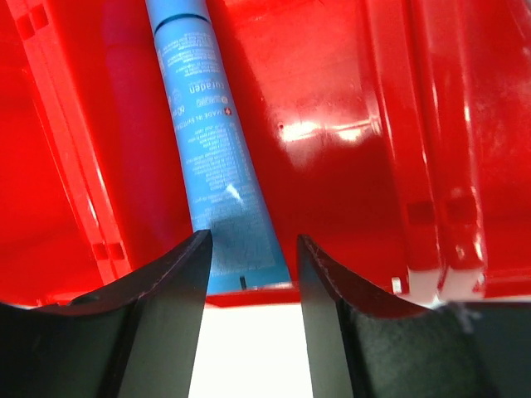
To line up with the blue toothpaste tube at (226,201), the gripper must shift left.
